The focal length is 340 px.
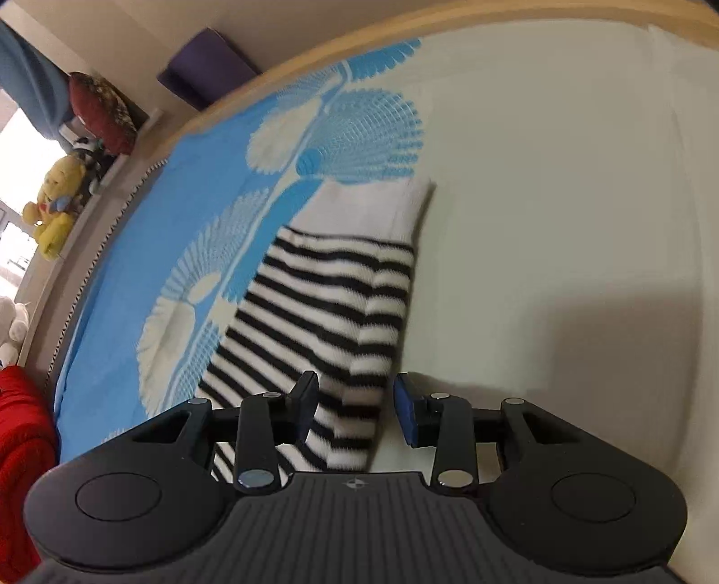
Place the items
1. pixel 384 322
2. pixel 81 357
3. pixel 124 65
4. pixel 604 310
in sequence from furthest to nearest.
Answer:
pixel 124 65 > pixel 81 357 > pixel 384 322 > pixel 604 310

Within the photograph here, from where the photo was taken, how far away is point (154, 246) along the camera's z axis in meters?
0.490

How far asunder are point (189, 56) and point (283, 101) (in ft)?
2.096

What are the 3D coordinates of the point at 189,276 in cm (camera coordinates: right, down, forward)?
(-19.1, -1.8, 34.8)

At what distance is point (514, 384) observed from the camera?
12.7 cm

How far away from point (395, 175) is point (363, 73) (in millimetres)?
216

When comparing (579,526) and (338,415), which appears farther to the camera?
(338,415)

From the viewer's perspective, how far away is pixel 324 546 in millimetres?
40

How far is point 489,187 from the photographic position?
0.586 feet

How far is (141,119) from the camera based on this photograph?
2.927 feet

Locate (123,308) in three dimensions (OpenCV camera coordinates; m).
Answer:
(-0.388, 0.025, 0.459)

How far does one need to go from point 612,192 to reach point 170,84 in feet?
3.641

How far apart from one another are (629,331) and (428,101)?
236 millimetres

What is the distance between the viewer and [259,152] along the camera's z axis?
40.0 centimetres

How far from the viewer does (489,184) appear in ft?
0.590

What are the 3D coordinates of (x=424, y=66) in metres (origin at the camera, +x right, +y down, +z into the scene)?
(0.066, -0.230, 0.285)

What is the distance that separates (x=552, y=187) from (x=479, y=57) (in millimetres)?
186

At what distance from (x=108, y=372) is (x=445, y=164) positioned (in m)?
0.522

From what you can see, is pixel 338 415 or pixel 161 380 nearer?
pixel 338 415

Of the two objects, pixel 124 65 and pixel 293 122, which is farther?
pixel 124 65

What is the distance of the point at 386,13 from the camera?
1.894ft

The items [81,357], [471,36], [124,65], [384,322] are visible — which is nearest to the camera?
[384,322]

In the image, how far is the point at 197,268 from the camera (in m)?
0.346
